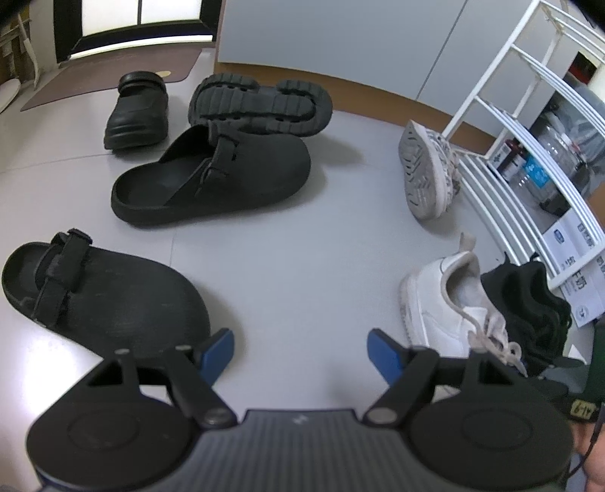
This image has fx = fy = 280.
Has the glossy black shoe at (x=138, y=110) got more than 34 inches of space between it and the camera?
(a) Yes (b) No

b

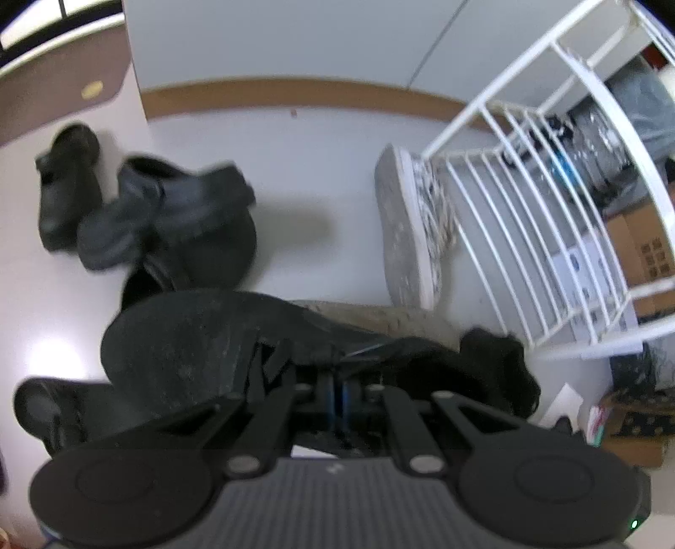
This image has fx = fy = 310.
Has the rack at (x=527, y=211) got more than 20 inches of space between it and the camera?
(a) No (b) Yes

b

